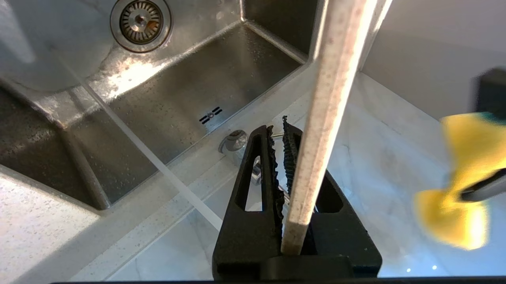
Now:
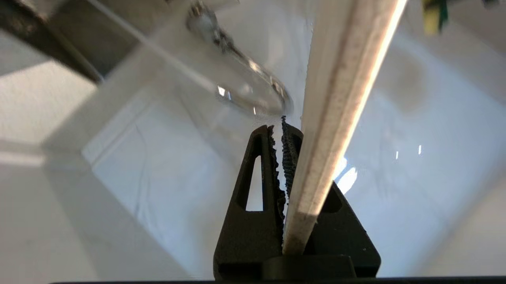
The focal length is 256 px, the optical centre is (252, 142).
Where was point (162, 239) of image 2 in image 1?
out of view
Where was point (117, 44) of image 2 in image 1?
[139, 164]
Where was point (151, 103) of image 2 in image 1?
[160, 232]
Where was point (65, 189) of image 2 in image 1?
out of view
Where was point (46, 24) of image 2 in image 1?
[67, 133]
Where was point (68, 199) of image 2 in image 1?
out of view
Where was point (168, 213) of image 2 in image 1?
out of view
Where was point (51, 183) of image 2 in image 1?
out of view
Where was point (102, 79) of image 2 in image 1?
[109, 206]
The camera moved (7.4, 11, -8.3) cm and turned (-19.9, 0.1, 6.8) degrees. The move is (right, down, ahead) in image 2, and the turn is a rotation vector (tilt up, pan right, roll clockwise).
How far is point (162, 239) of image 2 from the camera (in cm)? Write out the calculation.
Same point in image 1: out of view, so can't triangulate
Depth ≈ 55.6 cm
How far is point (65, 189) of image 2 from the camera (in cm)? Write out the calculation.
Same point in image 1: out of view, so can't triangulate
Depth ≈ 44.6 cm
